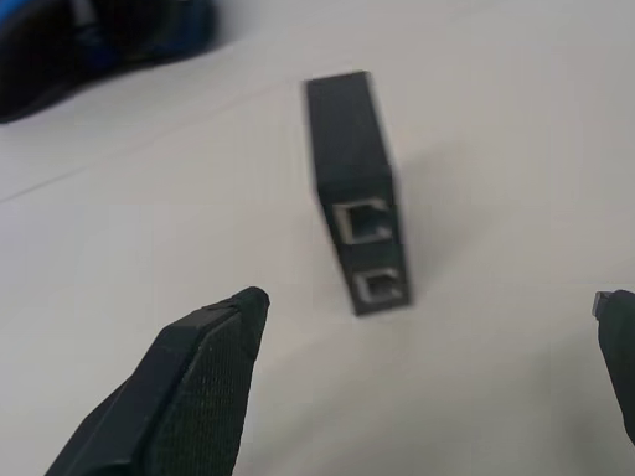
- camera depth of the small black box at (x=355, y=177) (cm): 11.0
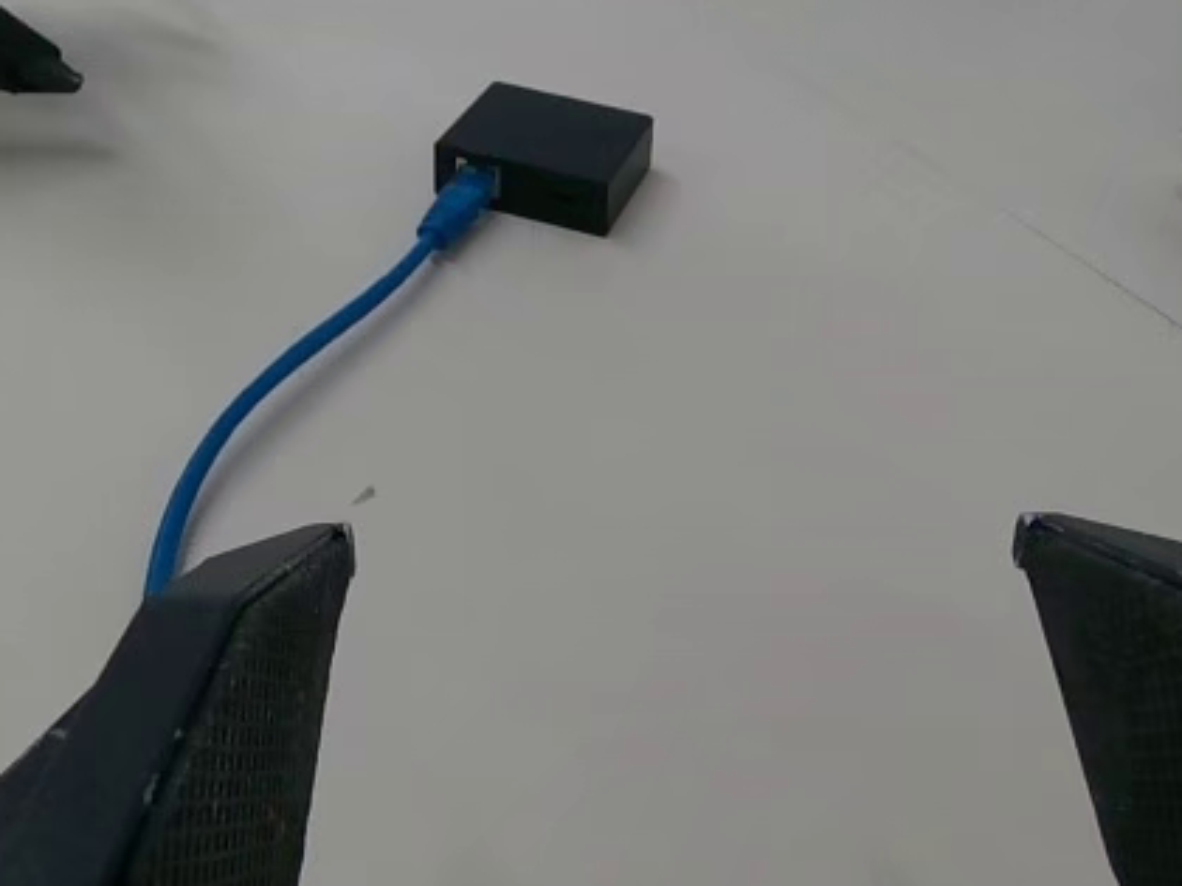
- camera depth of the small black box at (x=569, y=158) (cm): 32.1
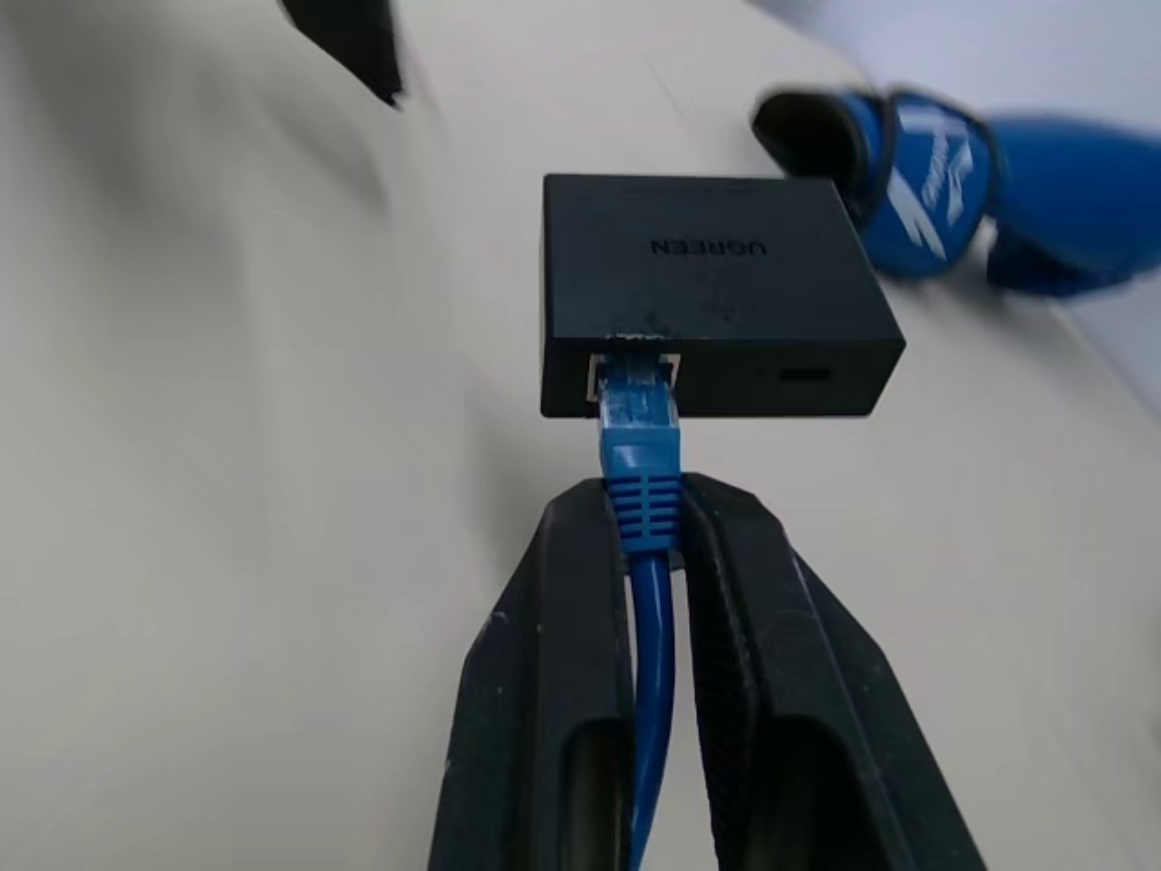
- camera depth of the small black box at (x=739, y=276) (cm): 11.1
